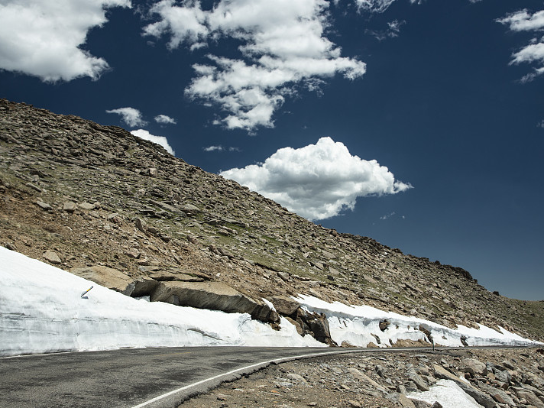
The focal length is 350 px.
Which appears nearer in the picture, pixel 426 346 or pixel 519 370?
pixel 519 370

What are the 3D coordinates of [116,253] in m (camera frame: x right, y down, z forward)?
(-10.11, 3.21, 23.03)

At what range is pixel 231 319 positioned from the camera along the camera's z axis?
22480 mm

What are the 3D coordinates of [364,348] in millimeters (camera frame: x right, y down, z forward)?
(7566, 11746, 28650)

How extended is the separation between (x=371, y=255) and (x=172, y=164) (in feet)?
128

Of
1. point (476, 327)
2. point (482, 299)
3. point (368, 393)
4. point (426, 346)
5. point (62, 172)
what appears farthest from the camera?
point (482, 299)

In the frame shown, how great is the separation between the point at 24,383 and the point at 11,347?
5043 mm

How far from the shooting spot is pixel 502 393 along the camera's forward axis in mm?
15442

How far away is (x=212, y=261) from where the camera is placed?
99.3 feet

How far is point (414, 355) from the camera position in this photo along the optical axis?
2098 cm

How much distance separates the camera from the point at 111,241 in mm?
24261

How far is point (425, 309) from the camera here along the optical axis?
149 ft

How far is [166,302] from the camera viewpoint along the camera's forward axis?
68.3 feet

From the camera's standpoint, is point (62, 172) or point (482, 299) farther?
point (482, 299)

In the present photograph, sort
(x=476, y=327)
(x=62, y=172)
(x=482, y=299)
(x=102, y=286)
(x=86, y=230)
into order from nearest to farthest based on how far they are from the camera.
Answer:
(x=102, y=286) → (x=86, y=230) → (x=62, y=172) → (x=476, y=327) → (x=482, y=299)

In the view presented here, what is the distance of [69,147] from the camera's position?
48180 mm

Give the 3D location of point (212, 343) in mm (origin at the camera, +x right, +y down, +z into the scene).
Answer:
(-3300, 7780, 19691)

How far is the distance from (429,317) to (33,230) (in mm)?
42214

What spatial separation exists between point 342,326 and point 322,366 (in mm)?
18152

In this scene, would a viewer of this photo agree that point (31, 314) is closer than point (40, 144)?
Yes

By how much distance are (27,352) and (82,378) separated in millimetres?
5019

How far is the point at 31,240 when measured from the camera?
1925cm

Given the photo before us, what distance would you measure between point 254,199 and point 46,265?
4723 cm
